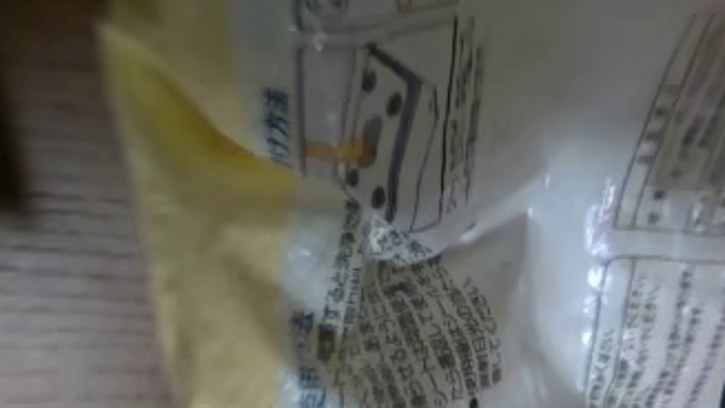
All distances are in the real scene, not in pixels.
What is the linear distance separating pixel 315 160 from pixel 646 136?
0.170 ft

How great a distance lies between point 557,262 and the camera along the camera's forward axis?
4.58 inches

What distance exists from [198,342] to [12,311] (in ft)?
0.140

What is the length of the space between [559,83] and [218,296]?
0.058 m

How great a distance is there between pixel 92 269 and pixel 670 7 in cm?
10.3

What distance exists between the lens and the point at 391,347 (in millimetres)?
107

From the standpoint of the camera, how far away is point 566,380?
0.123m

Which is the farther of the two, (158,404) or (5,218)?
(158,404)

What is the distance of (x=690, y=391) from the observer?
0.131 metres

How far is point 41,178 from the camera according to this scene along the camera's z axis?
11.6 cm

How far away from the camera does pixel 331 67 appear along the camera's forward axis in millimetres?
93

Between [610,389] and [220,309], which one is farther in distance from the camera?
[610,389]

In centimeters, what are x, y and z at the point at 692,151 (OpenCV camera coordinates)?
(5.2, -0.8, 11.4)

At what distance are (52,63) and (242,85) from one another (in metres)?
0.036

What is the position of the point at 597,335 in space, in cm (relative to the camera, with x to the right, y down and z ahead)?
(3.9, 2.2, 12.2)

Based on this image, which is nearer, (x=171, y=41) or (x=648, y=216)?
(x=171, y=41)

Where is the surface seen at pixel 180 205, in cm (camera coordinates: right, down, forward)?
(-2.6, 0.0, 10.1)

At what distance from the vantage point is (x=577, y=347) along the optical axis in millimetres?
122

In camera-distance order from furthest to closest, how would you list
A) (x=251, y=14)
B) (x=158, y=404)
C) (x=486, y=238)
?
1. (x=158, y=404)
2. (x=486, y=238)
3. (x=251, y=14)

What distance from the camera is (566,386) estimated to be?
0.123 m

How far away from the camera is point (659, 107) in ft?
0.361

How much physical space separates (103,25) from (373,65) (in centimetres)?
4.5

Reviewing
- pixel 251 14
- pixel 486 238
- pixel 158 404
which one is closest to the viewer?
pixel 251 14
